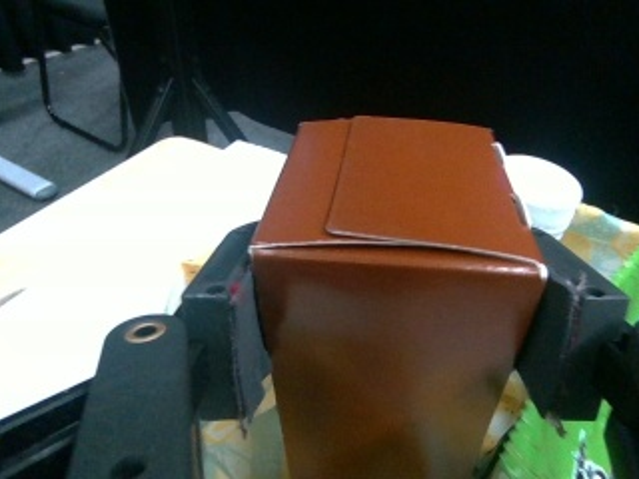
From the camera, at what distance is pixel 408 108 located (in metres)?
1.135

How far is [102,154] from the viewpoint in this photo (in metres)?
1.505

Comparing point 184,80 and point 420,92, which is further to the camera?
point 184,80

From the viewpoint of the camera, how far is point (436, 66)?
103.6 cm

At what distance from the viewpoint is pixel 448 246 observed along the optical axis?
2.98 inches

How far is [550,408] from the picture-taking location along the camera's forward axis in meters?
0.078

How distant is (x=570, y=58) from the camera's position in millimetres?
880

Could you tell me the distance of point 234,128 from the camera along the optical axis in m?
1.347

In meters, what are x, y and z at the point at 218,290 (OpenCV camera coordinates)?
(-0.017, 0.009, 0.076)

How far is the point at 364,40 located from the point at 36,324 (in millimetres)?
1027

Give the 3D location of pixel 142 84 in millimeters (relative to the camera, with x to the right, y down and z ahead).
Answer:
(-524, -461, 1317)

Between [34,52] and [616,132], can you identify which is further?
[34,52]

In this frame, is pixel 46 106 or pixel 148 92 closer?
pixel 148 92

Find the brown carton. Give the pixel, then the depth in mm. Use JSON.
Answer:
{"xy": [390, 300], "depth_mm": 79}

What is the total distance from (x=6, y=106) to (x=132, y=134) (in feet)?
2.210

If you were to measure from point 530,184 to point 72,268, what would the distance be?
309 millimetres

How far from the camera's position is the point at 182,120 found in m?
1.370
